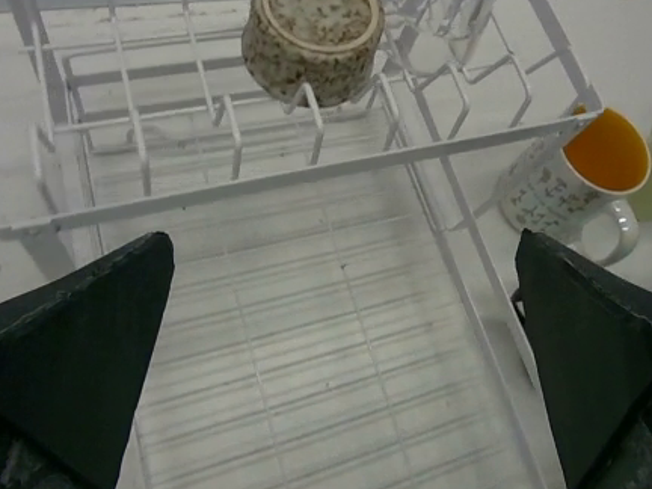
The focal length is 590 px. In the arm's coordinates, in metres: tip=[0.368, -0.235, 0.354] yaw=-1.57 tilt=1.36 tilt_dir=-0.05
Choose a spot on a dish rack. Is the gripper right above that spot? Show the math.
Dish rack: pixel (326, 388)
Spot straight below the gripper: (250, 427)
Error right in the picture ≈ 0.057 m
Error up in the picture ≈ 0.029 m
Picture right, in the arm's axes = (cos(yaw), sin(yaw)) = (cos(-1.57), sin(-1.57)) = (0.001, -1.000)
Picture up, in the arm's axes = (-sin(yaw), cos(yaw)) = (1.000, 0.001)
Move = error right × picture right + error up × picture up = 0.057 × (0.001, -1.000) + 0.029 × (1.000, 0.001) = (0.029, -0.057) m
Target = tip + move = (0.368, -0.235) + (0.029, -0.057) = (0.397, -0.292) m
Distance to move = √(0.029² + (-0.057)²) = 0.064 m
Lined up (within 0.02 m)? 0.064 ≥ 0.02, so no
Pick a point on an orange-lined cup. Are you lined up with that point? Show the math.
Orange-lined cup: pixel (554, 189)
Spot straight below the gripper: (250, 427)
Error right in the picture ≈ 0.229 m
Error up in the picture ≈ 0.179 m
Picture right, in the arm's axes = (cos(yaw), sin(yaw)) = (cos(-1.57), sin(-1.57)) = (0.001, -1.000)
Picture up, in the arm's axes = (-sin(yaw), cos(yaw)) = (1.000, 0.001)
Move = error right × picture right + error up × picture up = 0.229 × (0.001, -1.000) + 0.179 × (1.000, 0.001) = (0.179, -0.229) m
Target = tip + move = (0.368, -0.235) + (0.179, -0.229) = (0.547, -0.464) m
Distance to move = √(0.179² + (-0.229)²) = 0.291 m
Lined up (within 0.02 m)? 0.291 ≥ 0.02, so no
